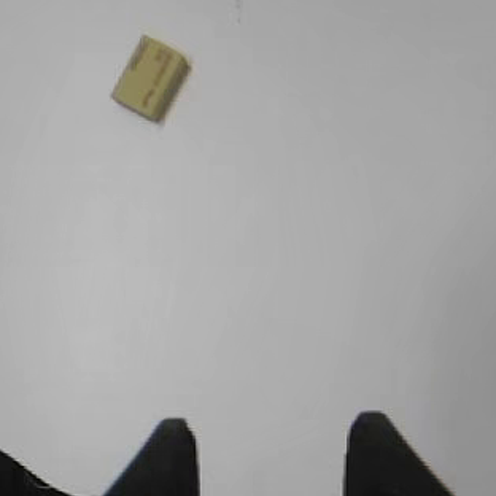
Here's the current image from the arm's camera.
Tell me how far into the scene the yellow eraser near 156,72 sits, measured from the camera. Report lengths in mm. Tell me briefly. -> The z-distance from the camera to the yellow eraser near 156,72 is 342mm.
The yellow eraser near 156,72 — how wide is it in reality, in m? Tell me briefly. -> In reality, the yellow eraser near 156,72 is 0.02m wide.
